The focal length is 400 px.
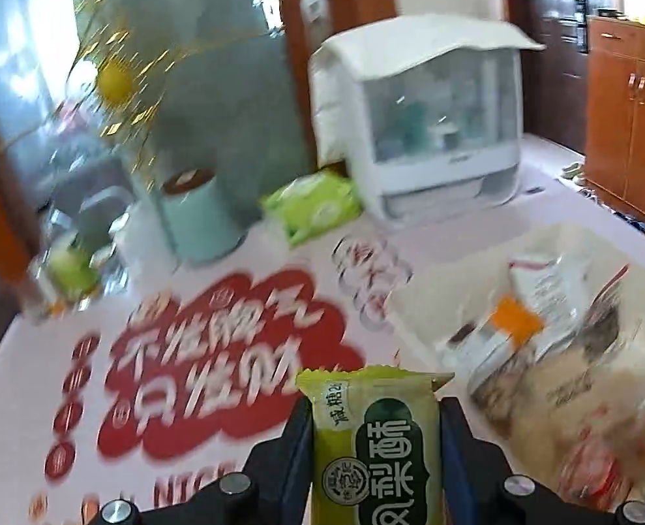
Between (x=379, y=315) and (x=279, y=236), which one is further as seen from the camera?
(x=279, y=236)

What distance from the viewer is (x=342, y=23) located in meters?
0.593

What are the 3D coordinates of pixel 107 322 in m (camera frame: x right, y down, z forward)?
(-0.346, 0.086, 0.572)

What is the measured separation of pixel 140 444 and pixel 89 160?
0.506 meters

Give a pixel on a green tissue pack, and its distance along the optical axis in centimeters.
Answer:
(315,206), 60.9 centimeters

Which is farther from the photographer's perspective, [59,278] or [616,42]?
[616,42]

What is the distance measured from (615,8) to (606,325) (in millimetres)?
2447

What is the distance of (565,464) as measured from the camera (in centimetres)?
20.9

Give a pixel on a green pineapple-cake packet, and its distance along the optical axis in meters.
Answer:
(380, 480), 0.094 meters

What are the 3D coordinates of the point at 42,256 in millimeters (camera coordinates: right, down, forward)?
(-507, -26, 595)

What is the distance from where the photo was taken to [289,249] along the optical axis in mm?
622

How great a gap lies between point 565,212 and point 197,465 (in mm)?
619

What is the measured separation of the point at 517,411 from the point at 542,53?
126.78 inches

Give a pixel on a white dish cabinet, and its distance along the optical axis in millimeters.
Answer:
(426,127), 524 millimeters

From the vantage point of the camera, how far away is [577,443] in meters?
0.216

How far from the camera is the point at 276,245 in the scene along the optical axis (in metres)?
0.639

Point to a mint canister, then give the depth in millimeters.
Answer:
(197, 219), 601 millimeters

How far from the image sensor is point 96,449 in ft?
1.216

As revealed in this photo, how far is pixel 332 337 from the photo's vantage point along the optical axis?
0.441 meters

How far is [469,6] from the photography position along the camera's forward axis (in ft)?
1.929
